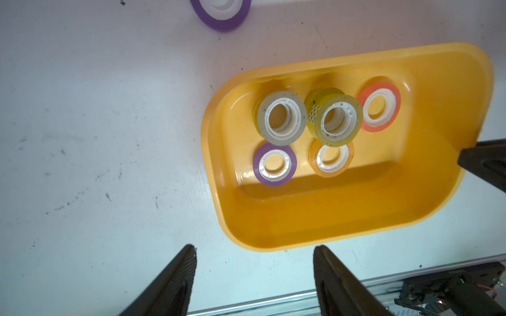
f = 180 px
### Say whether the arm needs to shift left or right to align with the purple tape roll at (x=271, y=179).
right

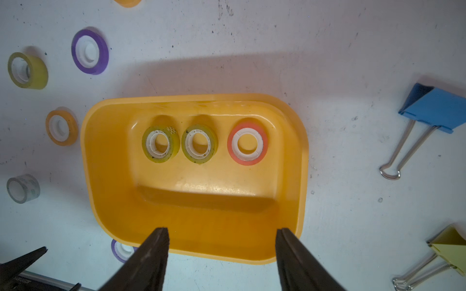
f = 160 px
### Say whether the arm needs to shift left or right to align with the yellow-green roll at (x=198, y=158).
left

